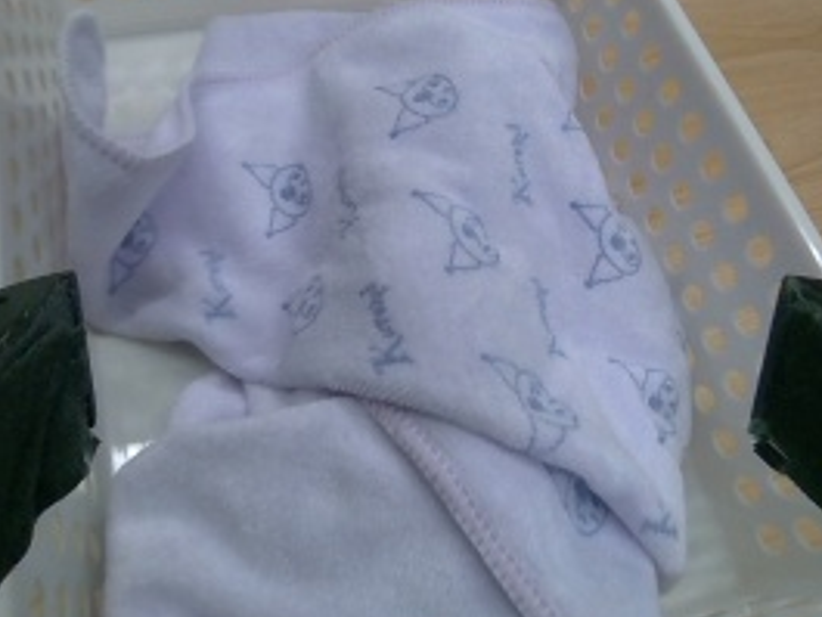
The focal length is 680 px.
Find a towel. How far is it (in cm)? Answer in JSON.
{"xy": [352, 227], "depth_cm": 19.5}
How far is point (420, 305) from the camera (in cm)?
17.1
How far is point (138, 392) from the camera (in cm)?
21.9
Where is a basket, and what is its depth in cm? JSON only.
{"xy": [795, 590], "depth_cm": 19.3}
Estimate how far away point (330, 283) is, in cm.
19.1
